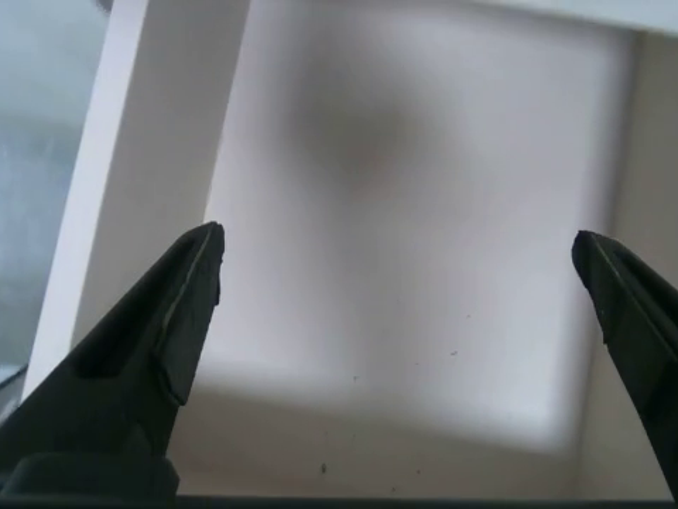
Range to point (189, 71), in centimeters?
29.8
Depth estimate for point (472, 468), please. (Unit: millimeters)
352
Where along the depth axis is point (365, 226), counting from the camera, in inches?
14.4
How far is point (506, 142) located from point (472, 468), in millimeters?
256
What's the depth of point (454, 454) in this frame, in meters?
0.353
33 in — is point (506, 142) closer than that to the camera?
Yes.
